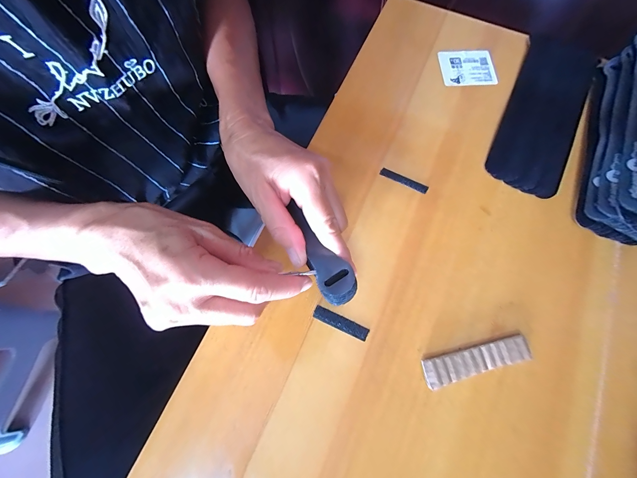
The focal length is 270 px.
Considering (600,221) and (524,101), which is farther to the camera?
(524,101)

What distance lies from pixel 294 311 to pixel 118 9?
233mm

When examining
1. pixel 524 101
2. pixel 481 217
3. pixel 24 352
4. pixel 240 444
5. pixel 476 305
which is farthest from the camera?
pixel 24 352

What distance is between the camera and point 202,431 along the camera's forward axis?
0.659ft

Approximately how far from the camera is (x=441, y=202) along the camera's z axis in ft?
0.838

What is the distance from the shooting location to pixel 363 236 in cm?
24.3

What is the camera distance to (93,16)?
0.160 m

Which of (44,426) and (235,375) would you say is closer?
(235,375)

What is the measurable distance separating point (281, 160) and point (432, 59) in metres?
0.246

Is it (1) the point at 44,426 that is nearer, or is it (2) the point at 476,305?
(2) the point at 476,305

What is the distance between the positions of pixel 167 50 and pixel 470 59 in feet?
1.025

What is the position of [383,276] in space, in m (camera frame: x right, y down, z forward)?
(0.056, 0.032, 0.233)

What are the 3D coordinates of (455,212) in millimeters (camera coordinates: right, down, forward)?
(127, -25, 252)

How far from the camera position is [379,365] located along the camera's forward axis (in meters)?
0.214

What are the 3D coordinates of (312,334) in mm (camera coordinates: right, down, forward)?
(-5, 78, 220)

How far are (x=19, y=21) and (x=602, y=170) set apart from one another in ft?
1.416

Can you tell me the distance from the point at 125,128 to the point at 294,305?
0.218 metres

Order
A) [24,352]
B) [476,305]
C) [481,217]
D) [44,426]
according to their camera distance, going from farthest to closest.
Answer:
[44,426] → [24,352] → [481,217] → [476,305]

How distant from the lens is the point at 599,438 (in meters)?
0.205

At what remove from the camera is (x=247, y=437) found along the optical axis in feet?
0.653

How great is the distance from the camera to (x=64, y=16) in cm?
14.8

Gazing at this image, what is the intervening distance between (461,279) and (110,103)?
319mm

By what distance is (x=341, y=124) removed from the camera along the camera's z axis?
11.20 inches
